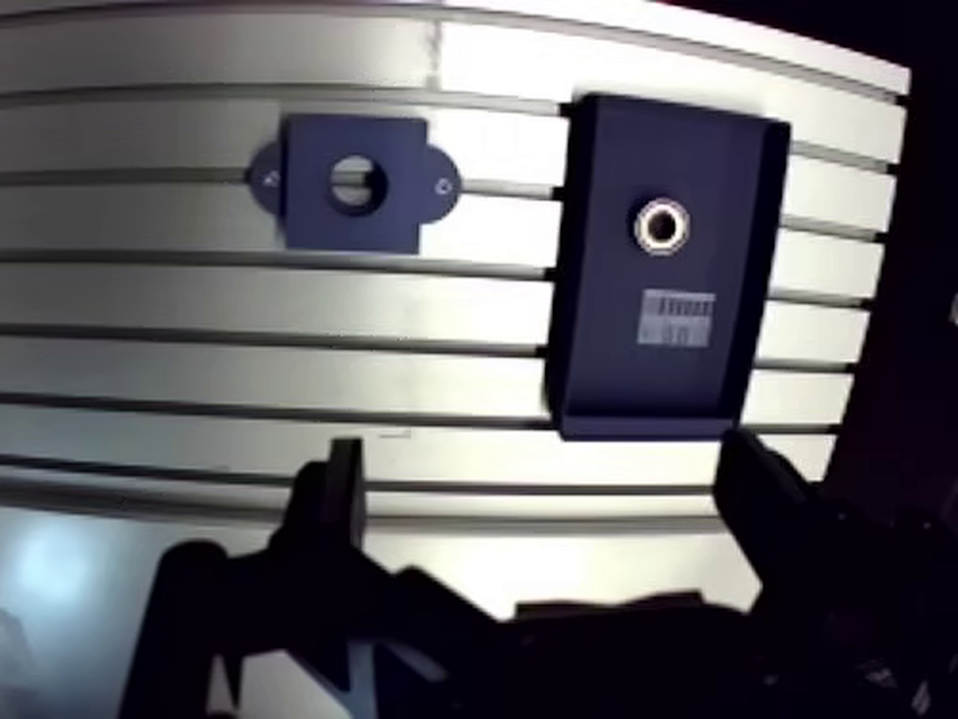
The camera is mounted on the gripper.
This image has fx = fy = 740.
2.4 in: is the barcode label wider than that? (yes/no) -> no
